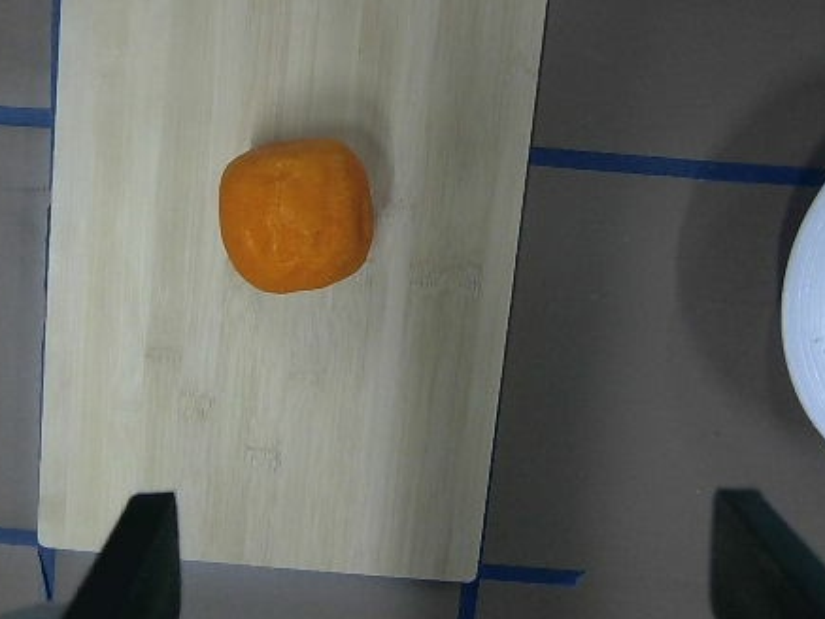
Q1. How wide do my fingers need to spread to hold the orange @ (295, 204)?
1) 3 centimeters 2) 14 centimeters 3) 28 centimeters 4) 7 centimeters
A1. 4

